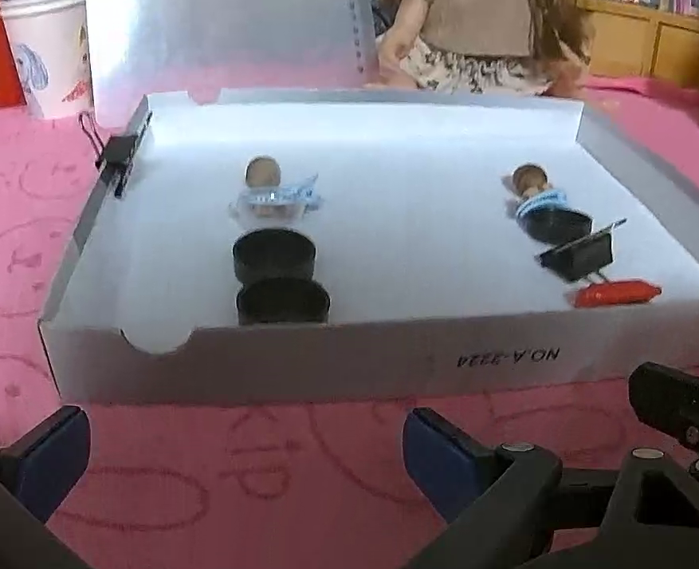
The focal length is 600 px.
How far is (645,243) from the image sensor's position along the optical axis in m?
0.292

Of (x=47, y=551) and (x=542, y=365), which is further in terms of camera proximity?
(x=542, y=365)

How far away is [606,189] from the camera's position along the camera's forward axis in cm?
33.9

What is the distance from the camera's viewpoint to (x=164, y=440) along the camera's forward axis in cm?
17.3

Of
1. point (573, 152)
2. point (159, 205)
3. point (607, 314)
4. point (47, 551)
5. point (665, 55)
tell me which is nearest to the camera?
point (47, 551)

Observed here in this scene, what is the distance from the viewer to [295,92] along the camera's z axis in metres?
0.361

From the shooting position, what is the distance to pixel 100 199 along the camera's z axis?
24.2 centimetres

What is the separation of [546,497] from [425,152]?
0.293 m

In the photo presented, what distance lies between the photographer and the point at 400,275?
0.252m

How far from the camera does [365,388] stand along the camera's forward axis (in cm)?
18.9

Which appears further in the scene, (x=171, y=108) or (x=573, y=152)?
(x=573, y=152)

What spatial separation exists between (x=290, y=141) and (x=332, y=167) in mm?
42

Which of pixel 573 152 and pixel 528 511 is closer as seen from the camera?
pixel 528 511

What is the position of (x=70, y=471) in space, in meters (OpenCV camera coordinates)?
(-0.059, 0.041, 0.114)

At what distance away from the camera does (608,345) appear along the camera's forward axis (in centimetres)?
19.7

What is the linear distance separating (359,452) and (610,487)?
9.8 centimetres

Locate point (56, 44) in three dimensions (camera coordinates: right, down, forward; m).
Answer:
(-0.209, -0.178, 0.372)

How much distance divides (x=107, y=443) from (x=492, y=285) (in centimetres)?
16.6

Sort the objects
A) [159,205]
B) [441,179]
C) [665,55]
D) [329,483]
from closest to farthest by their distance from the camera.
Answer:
1. [329,483]
2. [159,205]
3. [441,179]
4. [665,55]

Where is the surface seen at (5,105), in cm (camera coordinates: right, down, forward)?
(-28.9, -15.5, 43.1)

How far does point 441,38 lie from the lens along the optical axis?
1.511 feet

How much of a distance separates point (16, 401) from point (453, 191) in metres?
0.238
